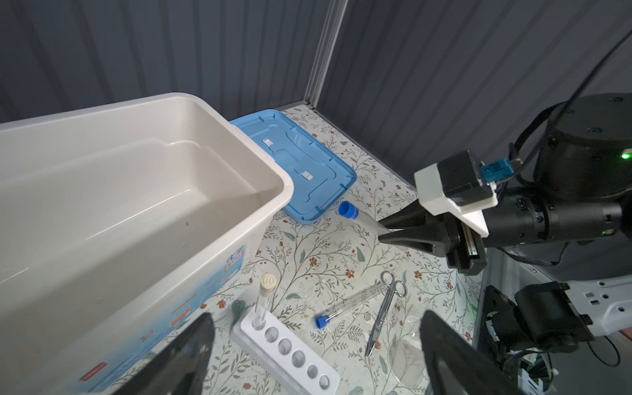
gripper pushed 60 cm where it points... still short of the white bin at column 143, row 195? Yes or no?
No
gripper pushed 30 cm where it points... still short of the blue cap at column 321, row 320? Yes or no?
No
how far sideways is the blue cap at column 321, row 320 from the tool tip
Give it in centimetres. Tell me briefly.
Probably 1.1 cm to the right.
To center the gripper on the white bin, go left or right? Answer in a sentence.
That's left.
